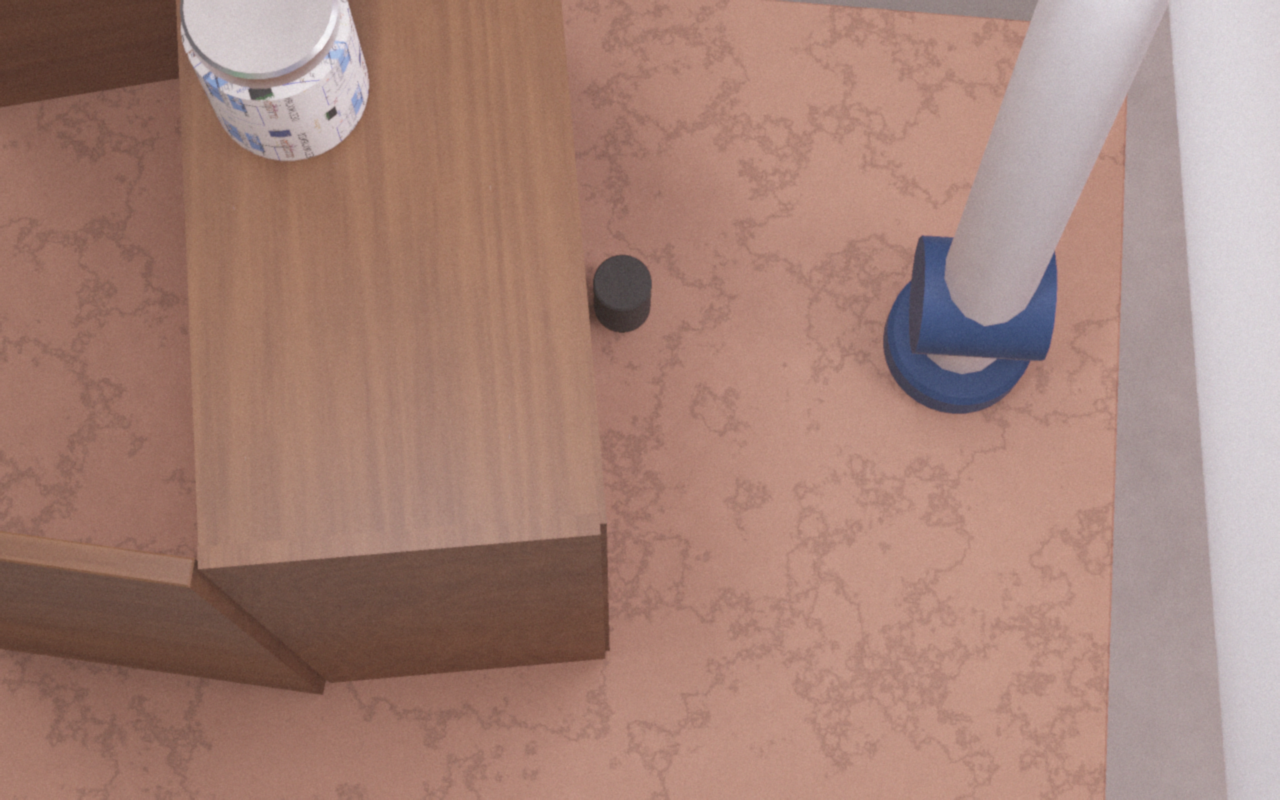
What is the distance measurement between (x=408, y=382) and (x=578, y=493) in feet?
0.323

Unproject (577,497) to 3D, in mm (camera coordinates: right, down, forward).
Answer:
(-30, 46, 1023)

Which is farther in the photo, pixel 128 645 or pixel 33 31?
pixel 33 31

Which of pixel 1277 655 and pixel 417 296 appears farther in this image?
pixel 417 296

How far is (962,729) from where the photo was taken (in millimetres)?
1476

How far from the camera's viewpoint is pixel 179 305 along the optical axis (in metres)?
1.543

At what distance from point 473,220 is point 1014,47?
672mm

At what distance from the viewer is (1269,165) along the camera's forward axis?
0.868 m

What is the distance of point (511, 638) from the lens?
4.403 ft

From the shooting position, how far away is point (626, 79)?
158.8 centimetres

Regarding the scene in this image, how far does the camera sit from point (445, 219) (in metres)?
1.056

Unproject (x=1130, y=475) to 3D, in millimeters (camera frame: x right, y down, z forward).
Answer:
(550, 85, 2418)

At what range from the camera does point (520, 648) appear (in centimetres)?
139.2

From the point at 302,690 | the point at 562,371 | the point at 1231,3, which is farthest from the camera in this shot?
the point at 302,690

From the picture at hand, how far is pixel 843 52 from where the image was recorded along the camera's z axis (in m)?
1.595

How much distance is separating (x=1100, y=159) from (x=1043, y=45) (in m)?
0.495

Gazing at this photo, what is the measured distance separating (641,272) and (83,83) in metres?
0.433

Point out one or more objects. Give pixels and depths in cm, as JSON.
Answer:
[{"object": "cylinder", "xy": [622, 293], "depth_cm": 148.7}]
